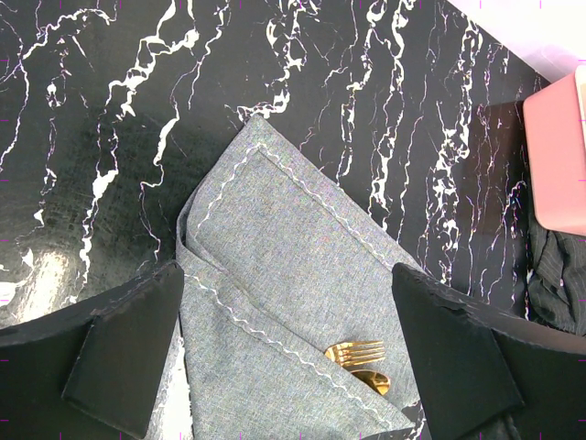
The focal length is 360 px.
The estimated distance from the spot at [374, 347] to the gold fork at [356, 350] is 2.7 centimetres.
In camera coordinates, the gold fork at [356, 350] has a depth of 40.2 centimetres.
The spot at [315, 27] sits 40.8 centimetres from the camera.
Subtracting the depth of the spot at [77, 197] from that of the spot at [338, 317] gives 10.5 centimetres.
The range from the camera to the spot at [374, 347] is 41.5 centimetres.
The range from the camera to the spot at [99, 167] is 30.2 centimetres.
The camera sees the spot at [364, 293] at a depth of 41.5 centimetres.
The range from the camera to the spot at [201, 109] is 34.4 centimetres.
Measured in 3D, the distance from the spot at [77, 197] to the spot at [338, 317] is 28.1 centimetres.
